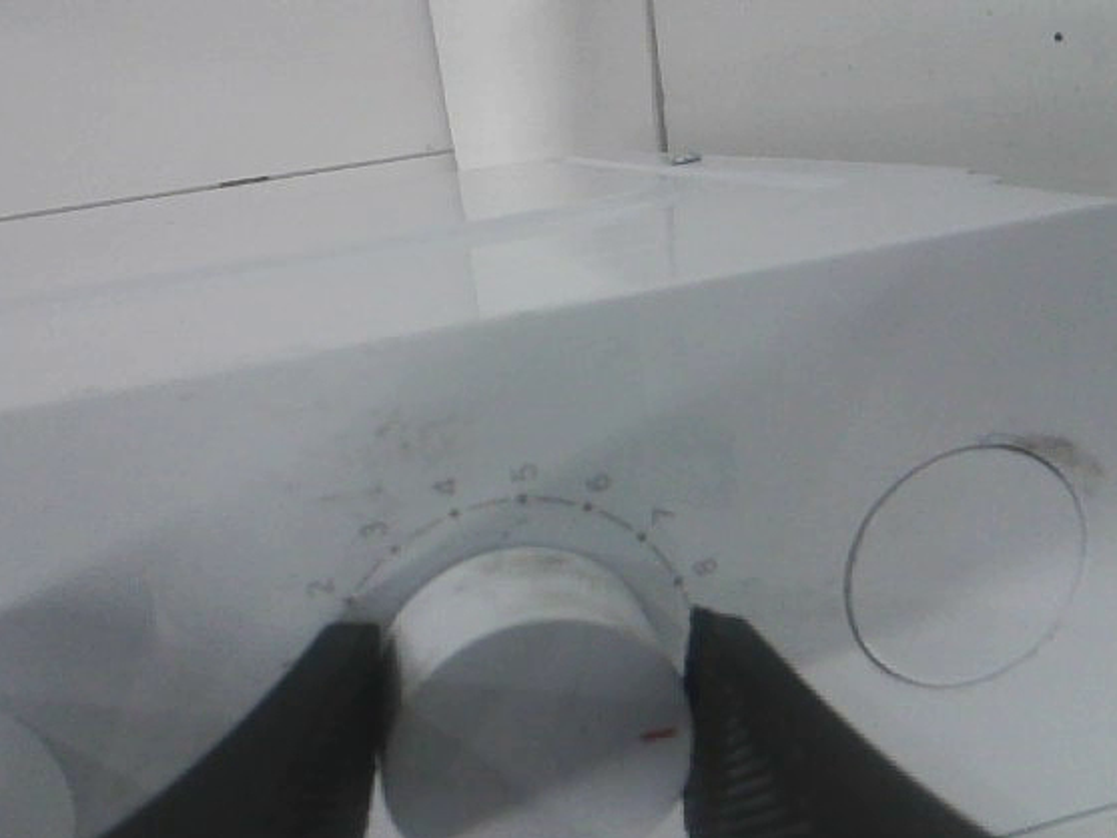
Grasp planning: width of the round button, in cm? Roughly 3.6 centimetres.
